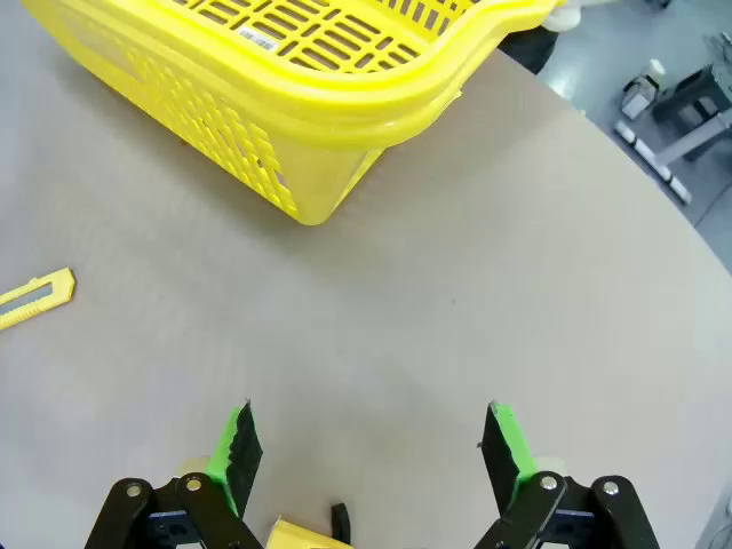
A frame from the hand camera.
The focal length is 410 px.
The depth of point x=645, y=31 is 1.71 meters.
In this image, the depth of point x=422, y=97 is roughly 0.07 meters.
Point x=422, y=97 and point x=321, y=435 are 0.21 meters apart.
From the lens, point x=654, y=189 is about 0.32 meters away.
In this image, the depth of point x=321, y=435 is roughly 0.24 meters.
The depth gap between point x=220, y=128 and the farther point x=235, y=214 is 0.10 meters.
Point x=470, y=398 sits 0.26 meters from the camera.
